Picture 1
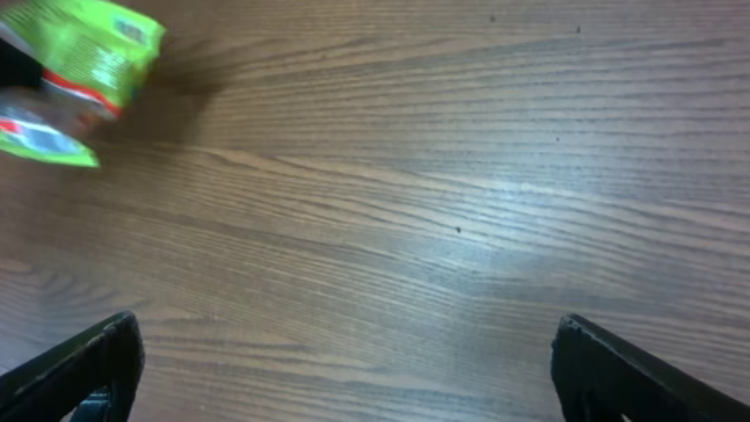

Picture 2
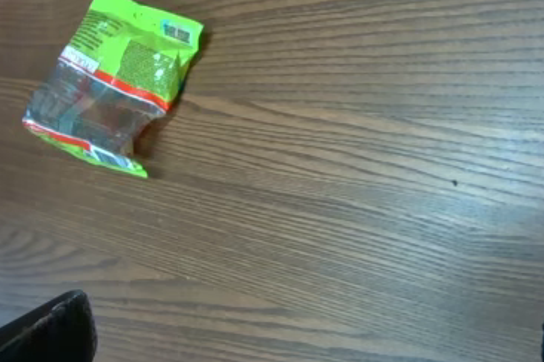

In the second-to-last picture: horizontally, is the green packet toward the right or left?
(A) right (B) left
B
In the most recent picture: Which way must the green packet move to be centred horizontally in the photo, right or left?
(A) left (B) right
B
